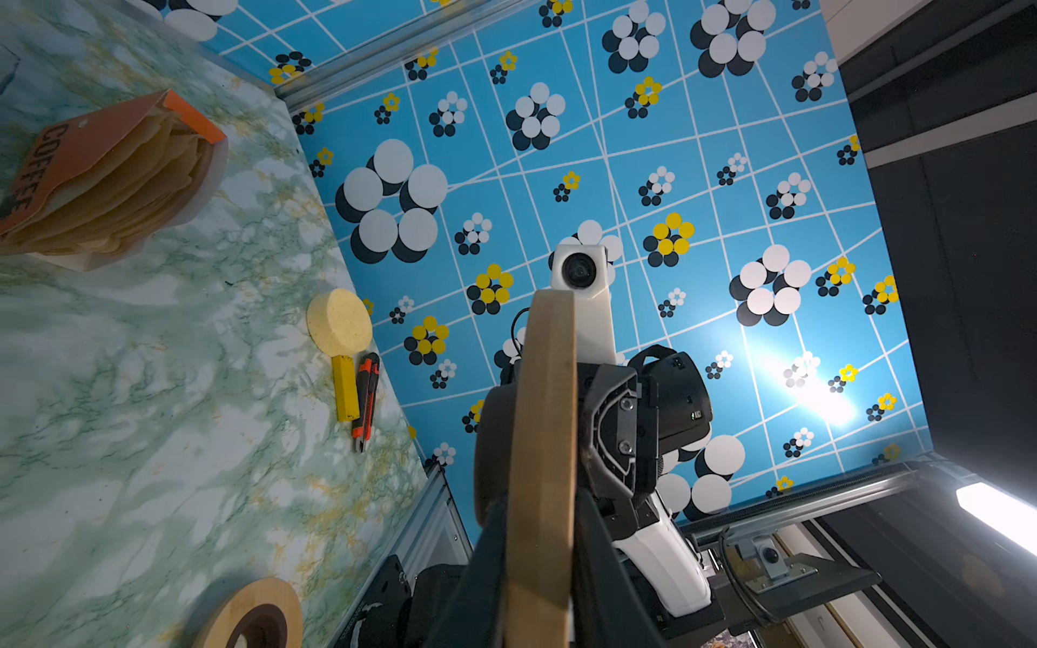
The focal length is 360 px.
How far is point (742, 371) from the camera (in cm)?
69.5
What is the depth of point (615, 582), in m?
0.065
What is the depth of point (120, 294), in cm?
32.4
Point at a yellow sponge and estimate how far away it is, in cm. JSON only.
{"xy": [336, 314], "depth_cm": 54.7}
